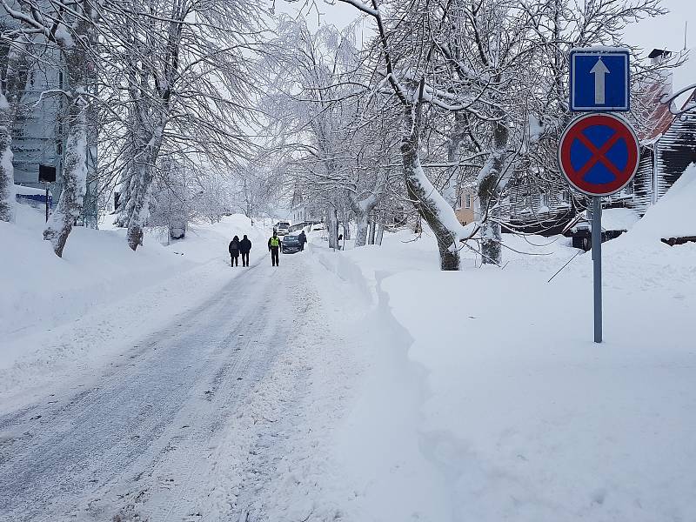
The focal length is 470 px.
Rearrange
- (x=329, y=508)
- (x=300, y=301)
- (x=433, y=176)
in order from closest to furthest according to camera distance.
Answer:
1. (x=329, y=508)
2. (x=300, y=301)
3. (x=433, y=176)

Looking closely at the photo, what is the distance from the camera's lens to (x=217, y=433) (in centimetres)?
385

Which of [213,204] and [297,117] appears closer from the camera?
[297,117]

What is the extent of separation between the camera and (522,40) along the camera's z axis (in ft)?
32.7

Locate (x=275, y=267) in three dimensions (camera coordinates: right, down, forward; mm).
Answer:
(-3351, 301, 21562)

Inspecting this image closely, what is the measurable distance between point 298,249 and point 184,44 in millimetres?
25739

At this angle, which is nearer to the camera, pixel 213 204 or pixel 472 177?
pixel 472 177

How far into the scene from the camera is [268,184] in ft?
83.0

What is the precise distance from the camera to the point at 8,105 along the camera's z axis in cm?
1138

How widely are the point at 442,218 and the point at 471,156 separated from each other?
352cm

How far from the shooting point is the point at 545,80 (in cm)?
1022

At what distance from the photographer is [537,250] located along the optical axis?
2377 centimetres

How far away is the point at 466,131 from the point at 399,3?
11.7 ft

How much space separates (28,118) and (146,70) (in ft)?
15.9

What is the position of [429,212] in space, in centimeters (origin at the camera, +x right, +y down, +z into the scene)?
(177, -105, 1019)

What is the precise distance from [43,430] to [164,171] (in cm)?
1519

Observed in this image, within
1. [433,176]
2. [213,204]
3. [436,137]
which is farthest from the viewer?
[213,204]

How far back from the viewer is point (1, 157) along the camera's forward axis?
37.8 ft

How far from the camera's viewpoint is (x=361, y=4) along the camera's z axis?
6473 mm

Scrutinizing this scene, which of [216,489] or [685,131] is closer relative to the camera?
[216,489]

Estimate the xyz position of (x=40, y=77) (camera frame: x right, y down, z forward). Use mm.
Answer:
(-13150, -7830, 19984)

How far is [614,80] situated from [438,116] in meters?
6.76

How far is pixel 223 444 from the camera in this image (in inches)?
144
